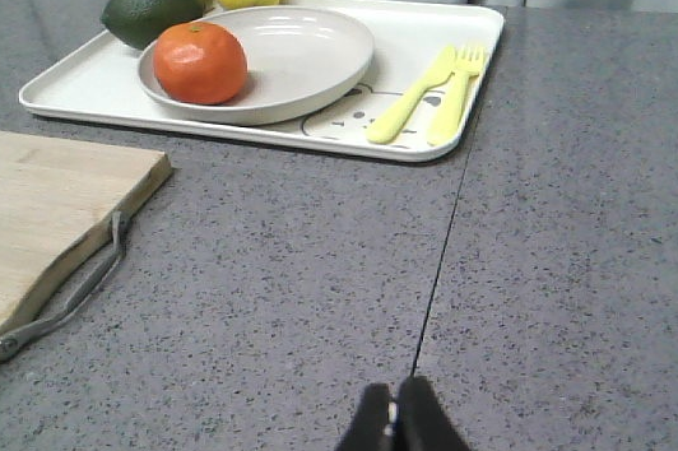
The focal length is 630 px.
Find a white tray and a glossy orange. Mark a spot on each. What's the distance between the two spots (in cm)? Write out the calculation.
White tray: pixel (460, 42), depth: about 58.9 cm
Glossy orange: pixel (199, 63), depth: about 47.7 cm
Difference in the image plane: about 21.6 cm
Depth difference = 58.9 - 47.7 = 11.2 cm
Straight-line distance = sqrt(difference in the image plane^2 + depth difference^2) = sqrt(21.6^2 + 11.2^2) = 24.3 cm
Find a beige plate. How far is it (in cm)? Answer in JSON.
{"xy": [295, 50], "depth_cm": 59.5}
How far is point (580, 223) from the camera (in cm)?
39.4
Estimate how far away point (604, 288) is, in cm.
35.2
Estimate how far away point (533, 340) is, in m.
0.326
